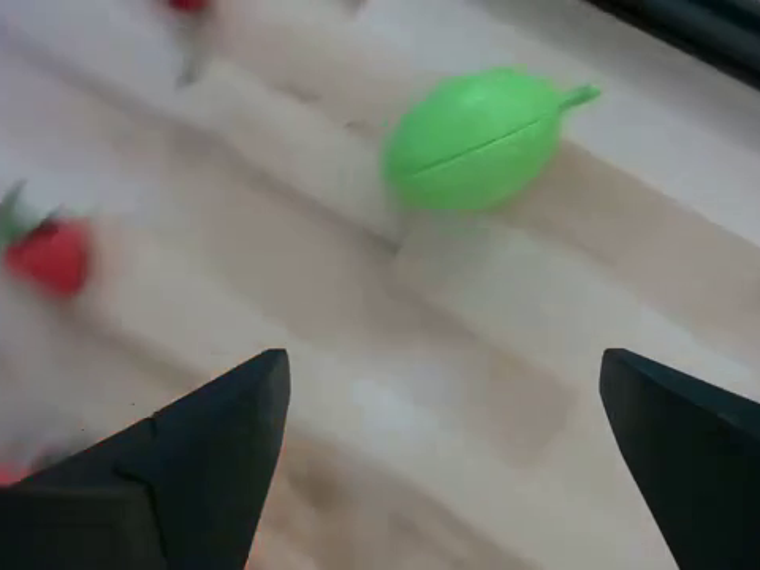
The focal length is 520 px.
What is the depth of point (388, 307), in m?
0.228
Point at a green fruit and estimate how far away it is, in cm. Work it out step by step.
Pixel: (472, 141)
Endpoints: (404, 203), (544, 79)
Size in the image = sqrt((544 - 404)^2 + (203 - 79)^2) = 187 px
True size: about 6.8 cm
Distance = focal length * true size / size in the image = 520 * 6.8 / 187 = 18.9 cm
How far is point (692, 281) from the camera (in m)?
0.211
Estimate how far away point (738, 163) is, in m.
0.207
